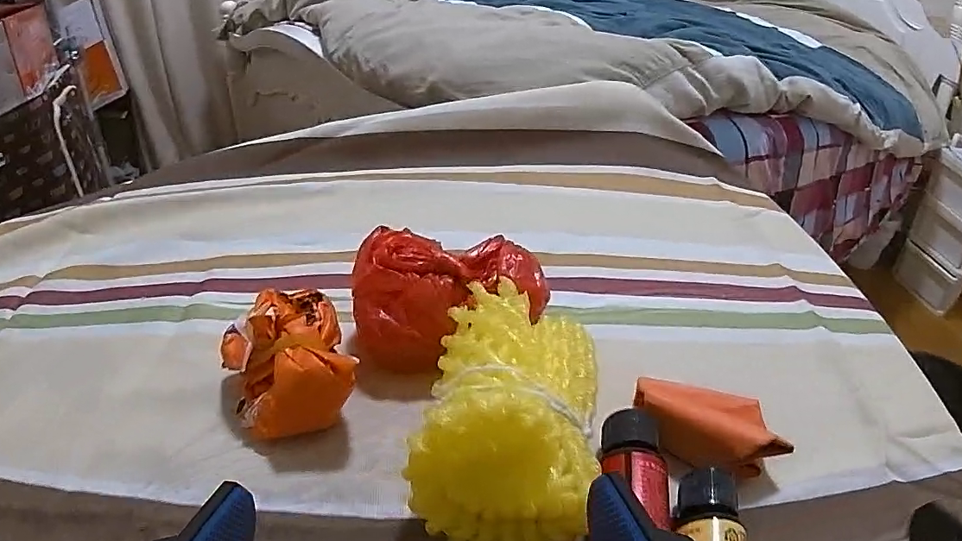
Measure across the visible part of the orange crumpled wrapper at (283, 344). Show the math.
Actual size ≈ 5.3 cm
Edge pixels: (267, 289), (311, 433)
Size in pixels = sqrt((311 - 267)^2 + (433 - 289)^2) = 151 px
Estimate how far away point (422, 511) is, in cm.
13.9
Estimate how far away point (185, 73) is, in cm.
156.3
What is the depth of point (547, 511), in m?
0.127
